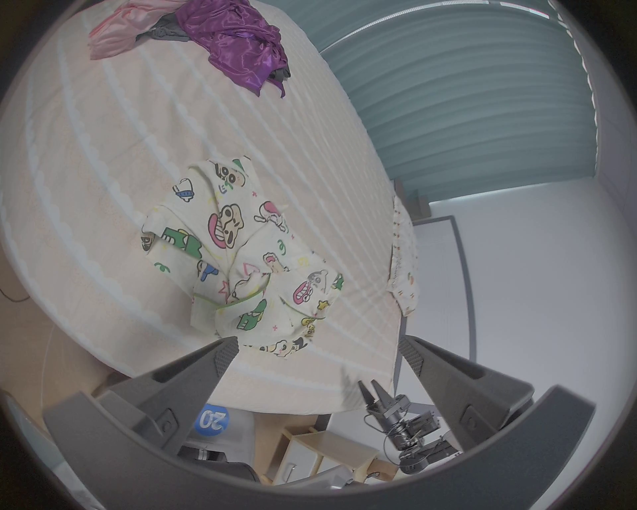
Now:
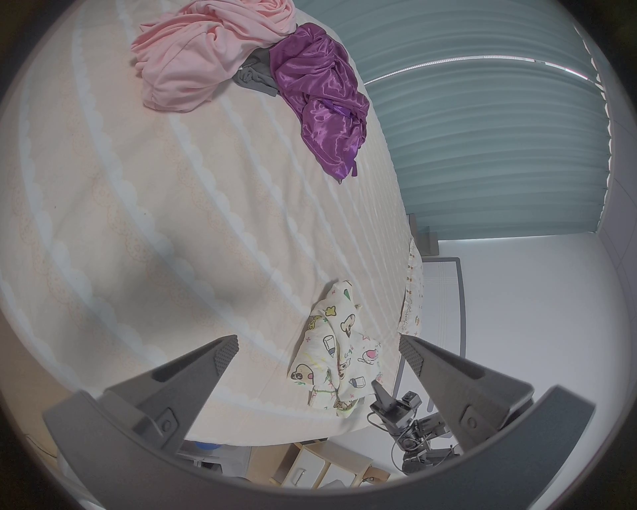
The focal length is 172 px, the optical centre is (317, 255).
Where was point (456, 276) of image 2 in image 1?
[453, 235]
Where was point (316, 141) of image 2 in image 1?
[224, 62]
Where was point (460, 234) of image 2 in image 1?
[452, 192]
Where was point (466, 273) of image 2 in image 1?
[464, 230]
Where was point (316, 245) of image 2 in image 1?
[211, 129]
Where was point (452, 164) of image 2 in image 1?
[427, 116]
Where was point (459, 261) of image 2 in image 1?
[454, 219]
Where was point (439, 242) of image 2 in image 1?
[430, 204]
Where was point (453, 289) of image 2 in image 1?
[450, 248]
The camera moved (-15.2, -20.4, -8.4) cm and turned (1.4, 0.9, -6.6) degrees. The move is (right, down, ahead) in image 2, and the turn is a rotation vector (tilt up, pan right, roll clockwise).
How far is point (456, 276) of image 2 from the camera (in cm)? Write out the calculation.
In image 1: (453, 235)
Lens distortion: too large to triangulate
Estimated depth ≈ 127.6 cm
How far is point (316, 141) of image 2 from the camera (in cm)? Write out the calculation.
In image 1: (224, 62)
Lens distortion: too large to triangulate
Estimated depth ≈ 29.6 cm
